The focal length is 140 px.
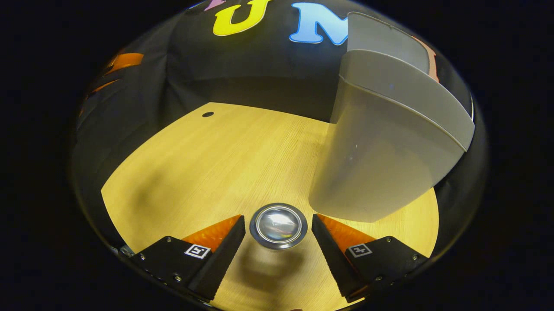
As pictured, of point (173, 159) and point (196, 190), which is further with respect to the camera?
point (173, 159)

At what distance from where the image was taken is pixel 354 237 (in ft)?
0.29

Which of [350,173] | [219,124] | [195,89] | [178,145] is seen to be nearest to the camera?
[350,173]

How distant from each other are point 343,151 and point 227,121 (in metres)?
0.45

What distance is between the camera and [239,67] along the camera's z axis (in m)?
0.42

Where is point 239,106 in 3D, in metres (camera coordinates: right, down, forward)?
(-0.173, -0.271, 0.565)

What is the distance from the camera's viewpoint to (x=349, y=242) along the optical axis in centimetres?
8.3

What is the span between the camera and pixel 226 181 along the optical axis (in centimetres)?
28.4

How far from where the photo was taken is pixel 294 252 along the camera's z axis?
0.18 m

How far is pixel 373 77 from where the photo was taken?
73 millimetres

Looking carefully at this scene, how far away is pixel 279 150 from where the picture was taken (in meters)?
0.36

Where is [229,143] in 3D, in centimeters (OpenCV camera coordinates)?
(-14.0, -5.4, 37.8)

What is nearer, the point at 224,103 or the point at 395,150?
the point at 395,150

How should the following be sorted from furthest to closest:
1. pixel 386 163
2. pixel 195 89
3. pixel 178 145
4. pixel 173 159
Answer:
pixel 195 89 → pixel 178 145 → pixel 173 159 → pixel 386 163

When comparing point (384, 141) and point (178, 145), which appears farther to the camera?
point (178, 145)

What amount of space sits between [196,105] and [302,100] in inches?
21.06

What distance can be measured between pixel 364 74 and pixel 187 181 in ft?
1.24

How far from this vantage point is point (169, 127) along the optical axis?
17.70 inches

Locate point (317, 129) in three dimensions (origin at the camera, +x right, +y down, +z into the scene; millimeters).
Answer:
(135, -115, 445)

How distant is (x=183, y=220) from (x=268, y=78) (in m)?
0.56

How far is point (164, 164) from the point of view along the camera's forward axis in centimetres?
30.3

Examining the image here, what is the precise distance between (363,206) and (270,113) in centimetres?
48.1

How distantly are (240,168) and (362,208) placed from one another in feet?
0.89
